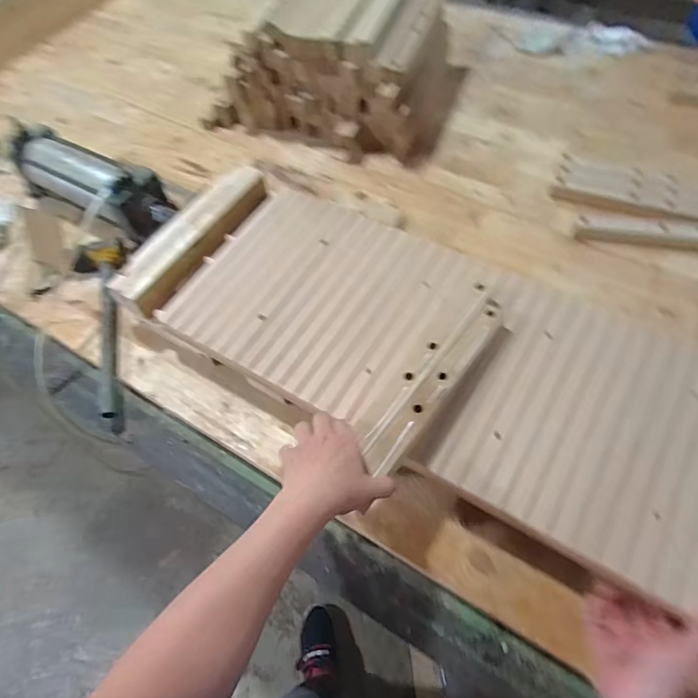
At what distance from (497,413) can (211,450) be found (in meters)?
0.394

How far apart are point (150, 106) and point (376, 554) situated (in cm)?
107.8

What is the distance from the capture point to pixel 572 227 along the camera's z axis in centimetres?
79.2

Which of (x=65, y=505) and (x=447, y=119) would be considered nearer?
(x=447, y=119)

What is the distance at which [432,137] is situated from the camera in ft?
3.119

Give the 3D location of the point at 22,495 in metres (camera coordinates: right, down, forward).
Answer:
(-1.019, 0.458, 1.407)

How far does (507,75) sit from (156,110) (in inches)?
30.45

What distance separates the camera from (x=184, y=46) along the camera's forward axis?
120.2 centimetres

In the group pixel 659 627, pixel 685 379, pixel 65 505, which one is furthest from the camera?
pixel 65 505

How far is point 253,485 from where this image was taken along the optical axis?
2.054ft

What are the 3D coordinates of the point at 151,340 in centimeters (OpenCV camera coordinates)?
(-31.5, -1.2, 73.9)

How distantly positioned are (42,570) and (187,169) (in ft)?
3.957

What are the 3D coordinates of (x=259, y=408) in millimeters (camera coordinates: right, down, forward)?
(-129, 85, 667)

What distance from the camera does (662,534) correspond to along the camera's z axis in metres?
0.485

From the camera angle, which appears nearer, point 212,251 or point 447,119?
point 212,251

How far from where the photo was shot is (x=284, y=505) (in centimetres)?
39.0

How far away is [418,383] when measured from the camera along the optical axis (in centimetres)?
54.8

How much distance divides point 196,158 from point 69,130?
13.28 inches

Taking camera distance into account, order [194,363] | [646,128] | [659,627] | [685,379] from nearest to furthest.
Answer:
[659,627] < [685,379] < [194,363] < [646,128]

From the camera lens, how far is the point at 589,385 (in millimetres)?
580

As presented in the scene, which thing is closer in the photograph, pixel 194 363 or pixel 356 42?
pixel 194 363

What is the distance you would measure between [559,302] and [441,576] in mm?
387

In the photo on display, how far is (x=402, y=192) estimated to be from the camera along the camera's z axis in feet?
2.888
